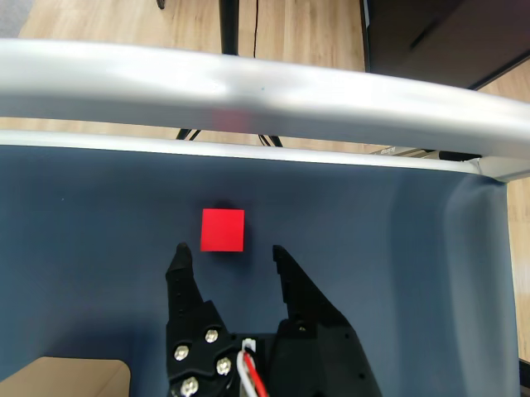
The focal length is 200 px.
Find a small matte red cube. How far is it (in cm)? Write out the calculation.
Position in the image: (224, 225)
Edge pixels: (221, 250), (223, 209)
Size in pixels = sqrt((223 - 221)**2 + (250 - 209)**2) = 41 px
Actual size ~ 3.0 cm
Distance from the camera = focal length * actual size / size in pixels = 200 * 3.0 / 41 = 14.6 cm
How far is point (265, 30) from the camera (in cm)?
115.8
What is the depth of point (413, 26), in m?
0.837
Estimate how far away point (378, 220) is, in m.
0.199
